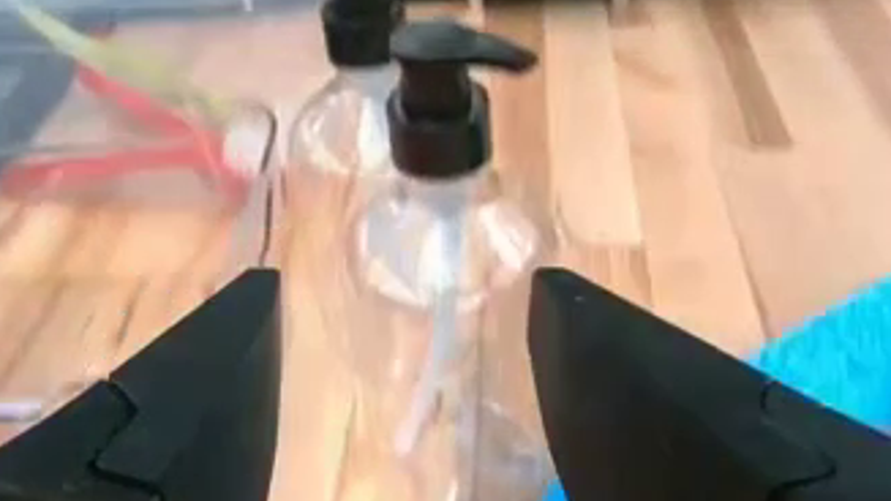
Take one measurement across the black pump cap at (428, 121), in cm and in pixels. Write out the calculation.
True size ≈ 4.5 cm
Opposite edges: (404, 172), (473, 30)
Size in the image = √((473 - 404)² + (172 - 30)²) = 158 px
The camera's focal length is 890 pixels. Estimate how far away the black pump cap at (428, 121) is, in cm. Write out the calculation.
Depth = focal length · true size / size in the image = 890 · 4.5 / 158 = 25.3 cm
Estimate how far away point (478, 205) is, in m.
0.268
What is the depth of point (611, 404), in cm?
8.2
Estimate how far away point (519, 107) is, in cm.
53.9
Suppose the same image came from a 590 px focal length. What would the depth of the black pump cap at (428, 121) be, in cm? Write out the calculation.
Depth = focal length · true size / size in the image = 590 · 4.5 / 158 = 16.8 cm
